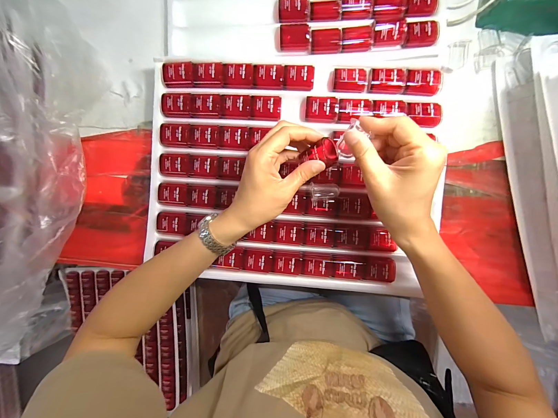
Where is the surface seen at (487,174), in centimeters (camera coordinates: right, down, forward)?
(30.3, -5.0, 34.7)

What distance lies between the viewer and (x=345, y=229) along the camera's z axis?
1.031 feet

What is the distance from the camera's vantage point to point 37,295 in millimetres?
289

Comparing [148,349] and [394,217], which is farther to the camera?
[148,349]

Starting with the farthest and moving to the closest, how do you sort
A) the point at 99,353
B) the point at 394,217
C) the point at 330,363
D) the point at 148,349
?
the point at 148,349 > the point at 330,363 > the point at 99,353 > the point at 394,217

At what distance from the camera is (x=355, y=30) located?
0.331m

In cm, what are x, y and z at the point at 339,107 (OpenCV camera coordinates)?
(7.8, -13.0, 30.7)

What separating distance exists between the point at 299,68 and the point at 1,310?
441 mm

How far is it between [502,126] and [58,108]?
59.2 centimetres

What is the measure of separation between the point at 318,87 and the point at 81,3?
1.174 feet

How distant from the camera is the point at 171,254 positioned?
0.262m

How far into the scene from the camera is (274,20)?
349 mm

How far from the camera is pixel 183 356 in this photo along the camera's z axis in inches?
24.31

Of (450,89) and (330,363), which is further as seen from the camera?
(450,89)

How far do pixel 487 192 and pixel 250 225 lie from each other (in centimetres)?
34.7

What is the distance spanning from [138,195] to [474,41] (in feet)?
1.796

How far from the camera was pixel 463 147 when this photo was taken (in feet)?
1.134

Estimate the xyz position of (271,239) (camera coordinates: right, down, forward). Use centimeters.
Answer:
(-0.9, 4.1, 32.1)

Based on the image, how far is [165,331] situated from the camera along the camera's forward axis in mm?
604

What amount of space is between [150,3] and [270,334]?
544 mm

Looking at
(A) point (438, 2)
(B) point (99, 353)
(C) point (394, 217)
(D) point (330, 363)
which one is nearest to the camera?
(C) point (394, 217)

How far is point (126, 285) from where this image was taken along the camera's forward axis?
261 millimetres

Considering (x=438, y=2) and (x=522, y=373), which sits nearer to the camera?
(x=522, y=373)
